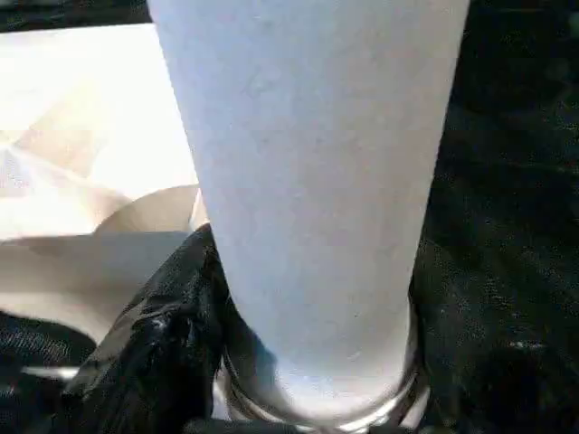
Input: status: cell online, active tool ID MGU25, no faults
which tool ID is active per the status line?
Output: MGU25
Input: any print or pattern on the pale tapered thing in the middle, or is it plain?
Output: plain, no print
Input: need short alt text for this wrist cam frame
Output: White tapered cylinder held between black gripper fingers
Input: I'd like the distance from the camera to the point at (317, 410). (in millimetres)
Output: 87 millimetres.
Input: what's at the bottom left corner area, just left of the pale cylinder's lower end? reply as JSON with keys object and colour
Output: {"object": "gripper finger", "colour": "black"}
